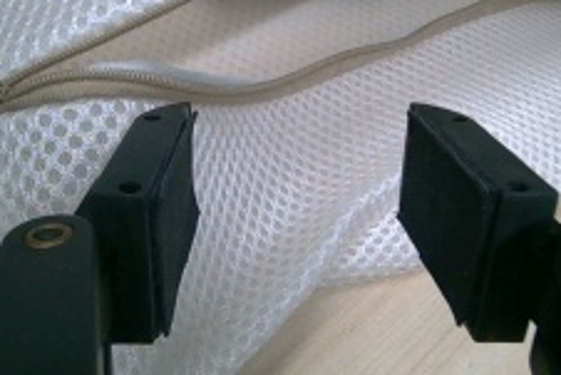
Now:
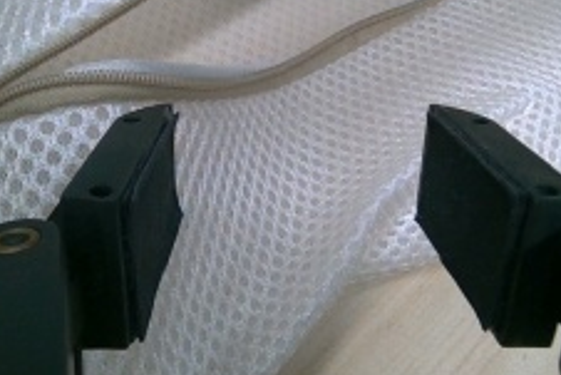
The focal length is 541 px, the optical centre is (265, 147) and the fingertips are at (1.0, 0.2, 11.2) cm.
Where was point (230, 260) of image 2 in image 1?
[217, 251]
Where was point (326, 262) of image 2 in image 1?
[303, 259]
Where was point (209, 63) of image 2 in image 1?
[214, 72]
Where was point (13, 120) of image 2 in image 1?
[39, 106]
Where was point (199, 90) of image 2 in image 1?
[204, 95]
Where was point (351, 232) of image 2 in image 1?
[327, 235]
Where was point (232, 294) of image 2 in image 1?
[217, 281]
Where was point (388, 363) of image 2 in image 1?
[349, 363]
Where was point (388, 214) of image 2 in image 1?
[358, 226]
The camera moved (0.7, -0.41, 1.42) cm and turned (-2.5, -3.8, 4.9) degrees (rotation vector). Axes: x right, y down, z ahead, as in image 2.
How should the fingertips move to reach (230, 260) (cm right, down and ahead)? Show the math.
In image 1: (217, 251)
Lens distortion: small
Corrected for the turn = (217, 251) rotated by (2.5, 3.8, -4.9) degrees = (261, 229)
Parallax in x = 261 − 230 = 31 px
Pixels from centre = 261 − 265 = -4 px
Depth = (focal length × move right − pixels from centre × move ahead) ÷ parallax = (541 × 0.7 − (-4) × 1.42) ÷ 31 = (378.7 − (-5.68)) ÷ 31 = 384.38 ÷ 31 = 12.4 cm
Right of the camera = (x − centre x) × depth ÷ focal length = (230 − 265) × 12.4 ÷ 541 = -0.8 cm
Down from the camera = (y − centre y) × depth ÷ focal length = (260 − 147) × 12.4 ÷ 541 = 2.6 cm
Offset = (right, down, depth) − fingertips = (-0.8, 2.6, 12.4) − (1.0, 0.2, 11.2) = (-1.8, 2.4, 1.2) cm
Would the fingertips close on that exact spot? no
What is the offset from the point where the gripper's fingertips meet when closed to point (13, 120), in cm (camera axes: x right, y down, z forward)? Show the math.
In image 1: (39, 106)
Lens distortion: small
Corrected for the turn = (39, 106) rotated by (2.5, 3.8, -4.9) degrees = (76, 101)
Parallax in x = 76 − 13 = 63 px
Pixels from centre = 76 − 265 = -189 px
Depth = (focal length × move right − pixels from centre × move ahead) ÷ parallax = (541 × 0.7 − (-189) × 1.42) ÷ 63 = (378.7 − (-268.38)) ÷ 63 = 647.08 ÷ 63 = 10.3 cm
Right of the camera = (x − centre x) × depth ÷ focal length = (13 − 265) × 10.3 ÷ 541 = -4.8 cm
Down from the camera = (y − centre y) × depth ÷ focal length = (120 − 147) × 10.3 ÷ 541 = -0.5 cm
Offset = (right, down, depth) − fingertips = (-4.8, -0.5, 10.3) − (1.0, 0.2, 11.2) = (-5.8, -0.7, -0.9) cm
Would the fingertips close on that exact spot? no
